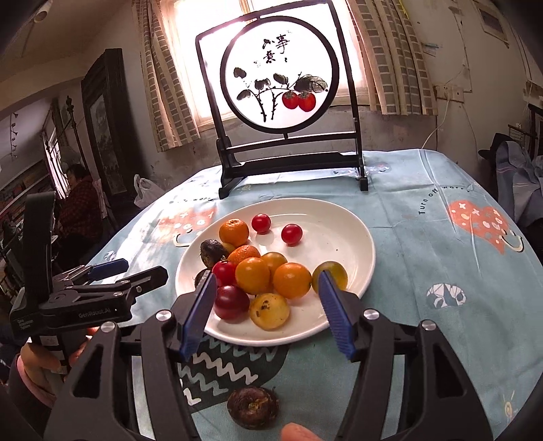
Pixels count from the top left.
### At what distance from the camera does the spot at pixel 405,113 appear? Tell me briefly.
The depth is 66.3 cm.

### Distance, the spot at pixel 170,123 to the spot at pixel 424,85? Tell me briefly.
Close to 137.2 cm.

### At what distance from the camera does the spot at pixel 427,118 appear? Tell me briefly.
Close to 73.1 cm.

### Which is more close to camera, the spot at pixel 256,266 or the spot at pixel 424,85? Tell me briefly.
Going with the spot at pixel 256,266.

